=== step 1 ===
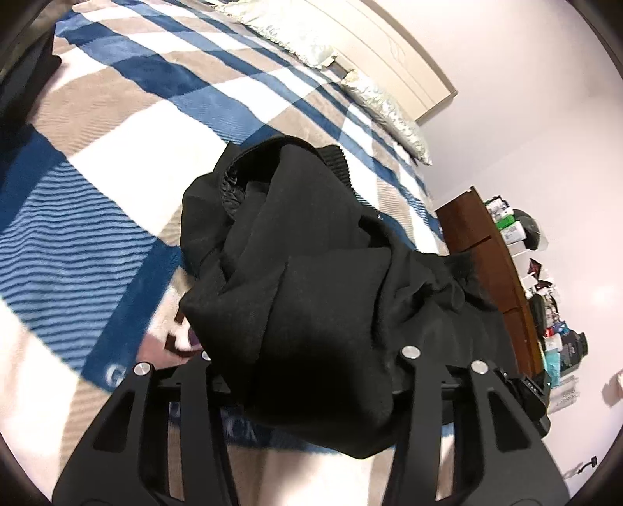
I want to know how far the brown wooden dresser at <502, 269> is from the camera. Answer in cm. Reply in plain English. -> Looks like 78.8 cm.
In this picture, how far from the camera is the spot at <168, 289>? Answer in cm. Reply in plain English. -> Around 15.9 cm.
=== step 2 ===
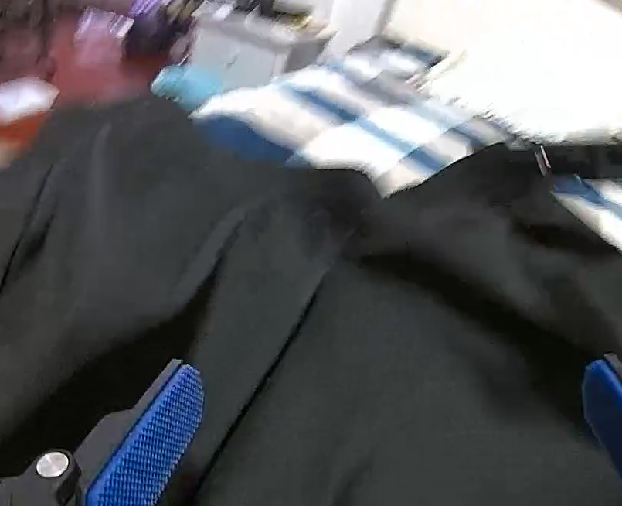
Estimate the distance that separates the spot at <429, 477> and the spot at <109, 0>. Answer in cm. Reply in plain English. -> Looks like 363.3 cm.
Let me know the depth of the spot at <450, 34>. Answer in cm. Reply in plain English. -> Looks like 162.5 cm.
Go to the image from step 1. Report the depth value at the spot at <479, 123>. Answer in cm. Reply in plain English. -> It's about 128.9 cm away.
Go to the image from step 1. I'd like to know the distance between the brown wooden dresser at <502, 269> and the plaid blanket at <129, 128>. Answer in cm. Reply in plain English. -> roughly 122.1 cm
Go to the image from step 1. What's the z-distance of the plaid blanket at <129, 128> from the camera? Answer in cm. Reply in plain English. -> Depth: 18.4 cm.
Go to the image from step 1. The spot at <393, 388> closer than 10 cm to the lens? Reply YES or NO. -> YES
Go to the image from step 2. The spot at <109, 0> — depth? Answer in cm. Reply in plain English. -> The camera is 286.6 cm from the spot at <109, 0>.
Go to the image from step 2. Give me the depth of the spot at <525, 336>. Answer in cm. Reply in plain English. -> It's roughly 23.6 cm from the lens.
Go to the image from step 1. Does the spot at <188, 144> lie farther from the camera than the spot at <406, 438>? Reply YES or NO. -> YES
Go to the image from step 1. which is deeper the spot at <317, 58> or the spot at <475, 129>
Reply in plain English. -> The spot at <475, 129> is more distant.
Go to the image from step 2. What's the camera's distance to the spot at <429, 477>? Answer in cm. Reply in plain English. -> 15.5 cm from the camera.
